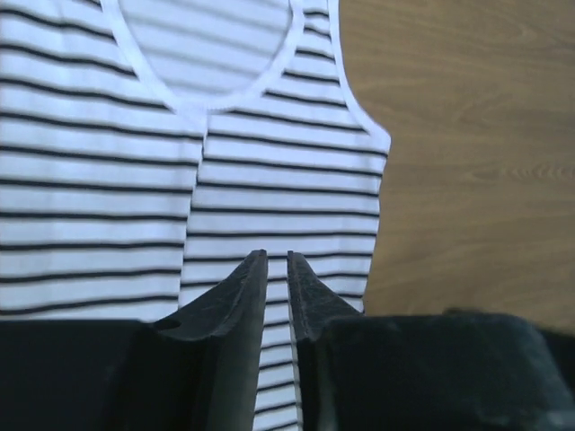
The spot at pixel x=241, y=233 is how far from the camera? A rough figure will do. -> About 270mm
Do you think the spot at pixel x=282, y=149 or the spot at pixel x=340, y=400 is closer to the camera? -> The spot at pixel x=340, y=400
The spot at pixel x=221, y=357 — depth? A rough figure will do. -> About 61mm
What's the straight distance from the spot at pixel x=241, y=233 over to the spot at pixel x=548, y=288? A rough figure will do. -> About 435mm
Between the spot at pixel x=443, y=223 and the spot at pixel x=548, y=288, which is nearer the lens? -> The spot at pixel x=443, y=223
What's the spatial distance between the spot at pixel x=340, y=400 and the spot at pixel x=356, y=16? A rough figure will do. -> About 334mm
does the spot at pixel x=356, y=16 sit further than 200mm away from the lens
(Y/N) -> Y
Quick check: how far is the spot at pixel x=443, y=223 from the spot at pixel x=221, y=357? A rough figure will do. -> About 350mm
